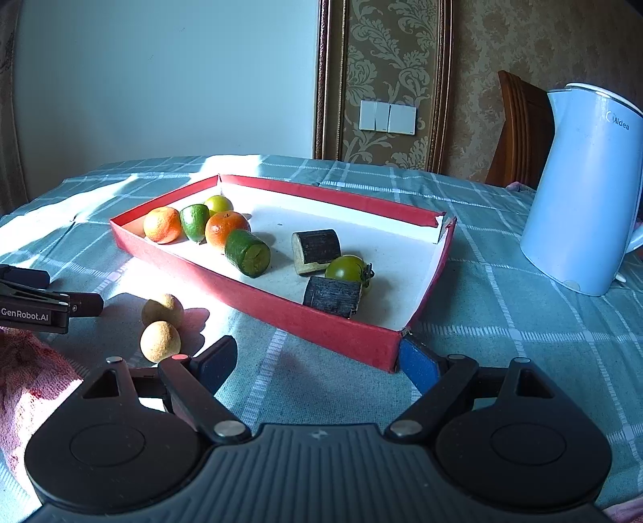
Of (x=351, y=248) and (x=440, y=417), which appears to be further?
(x=351, y=248)

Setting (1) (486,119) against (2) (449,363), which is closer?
(2) (449,363)

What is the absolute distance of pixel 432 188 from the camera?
0.503 meters

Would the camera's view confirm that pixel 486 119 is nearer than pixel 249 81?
No

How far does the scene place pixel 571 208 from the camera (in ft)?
0.782

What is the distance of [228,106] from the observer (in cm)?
79.7

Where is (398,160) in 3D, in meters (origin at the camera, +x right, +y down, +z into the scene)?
(0.248, -0.334, 0.872)

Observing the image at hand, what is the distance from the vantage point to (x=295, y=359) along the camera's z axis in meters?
0.182

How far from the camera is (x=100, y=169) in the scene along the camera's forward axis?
2.151ft

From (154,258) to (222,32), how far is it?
0.830m

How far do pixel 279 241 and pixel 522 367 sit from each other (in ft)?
0.851

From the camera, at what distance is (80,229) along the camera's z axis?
0.332 m

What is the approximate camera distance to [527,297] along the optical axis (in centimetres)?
24.0

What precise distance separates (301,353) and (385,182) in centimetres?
41.4

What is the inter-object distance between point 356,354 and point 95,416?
0.148m

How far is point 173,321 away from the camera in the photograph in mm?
183

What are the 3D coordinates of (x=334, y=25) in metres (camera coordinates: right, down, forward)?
(0.043, -0.671, 0.634)
